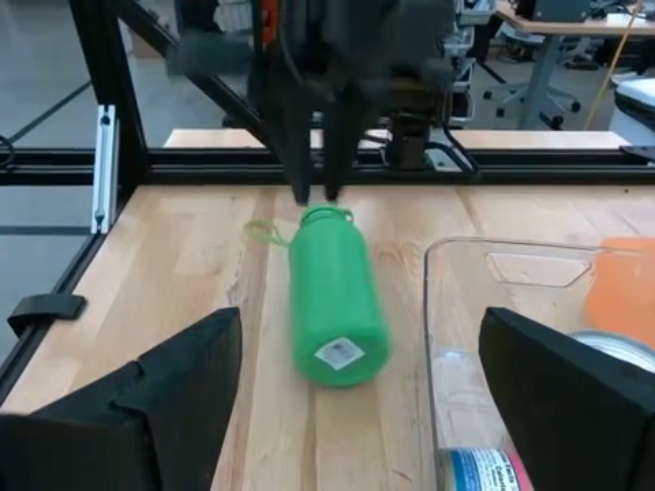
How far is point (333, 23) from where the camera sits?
0.227m

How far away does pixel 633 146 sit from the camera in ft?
2.112

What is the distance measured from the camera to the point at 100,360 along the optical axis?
349 millimetres

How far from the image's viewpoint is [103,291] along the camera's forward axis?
414mm

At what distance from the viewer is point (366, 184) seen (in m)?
0.587

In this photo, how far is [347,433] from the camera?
30.7 cm

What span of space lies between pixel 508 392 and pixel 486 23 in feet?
7.408

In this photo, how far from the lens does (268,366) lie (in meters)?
0.351

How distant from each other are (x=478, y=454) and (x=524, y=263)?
29.2 cm

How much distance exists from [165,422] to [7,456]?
2.9cm

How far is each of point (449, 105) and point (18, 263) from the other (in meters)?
1.778

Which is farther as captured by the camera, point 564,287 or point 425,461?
point 564,287

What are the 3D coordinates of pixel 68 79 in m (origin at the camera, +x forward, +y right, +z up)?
(3.235, -1.951, 1.251)

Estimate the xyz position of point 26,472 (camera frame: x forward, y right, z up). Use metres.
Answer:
(0.038, -0.027, -0.020)

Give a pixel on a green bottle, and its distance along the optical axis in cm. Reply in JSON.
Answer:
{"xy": [335, 295], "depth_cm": 31.8}

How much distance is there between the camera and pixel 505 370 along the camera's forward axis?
0.092 metres

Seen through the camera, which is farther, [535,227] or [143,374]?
[535,227]

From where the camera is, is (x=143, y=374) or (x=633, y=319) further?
(x=633, y=319)
